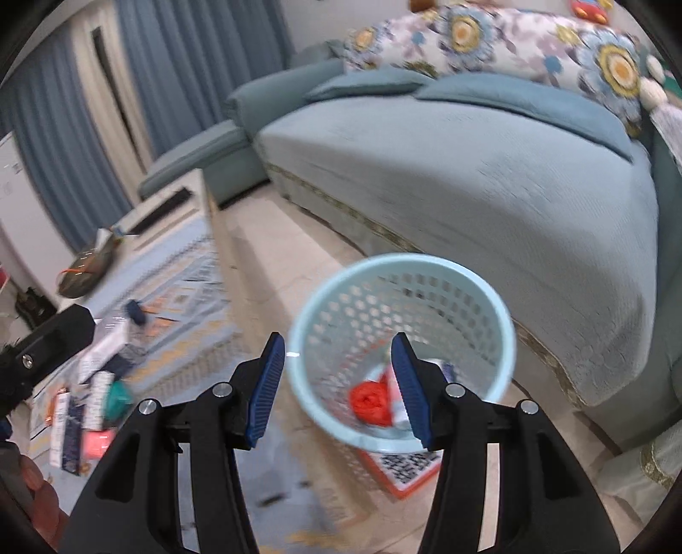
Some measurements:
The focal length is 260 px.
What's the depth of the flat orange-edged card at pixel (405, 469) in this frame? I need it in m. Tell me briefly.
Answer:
Close to 0.369 m.
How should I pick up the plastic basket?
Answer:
Grip its rim and keep it level.
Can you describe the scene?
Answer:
A living room has a large blue-grey sofa with a floral cushion along its back. A cluttered table with a patterned cloth stands to the left, and a pale perforated plastic basket holding a few items sits between them. Blue-grey curtains hang in the background, and dark gripper fingers reach in from the bottom.
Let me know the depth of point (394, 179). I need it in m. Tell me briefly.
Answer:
About 0.486 m from the camera.
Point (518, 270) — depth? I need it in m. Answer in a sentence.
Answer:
I'd estimate 0.335 m.
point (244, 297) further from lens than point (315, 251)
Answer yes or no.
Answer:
no
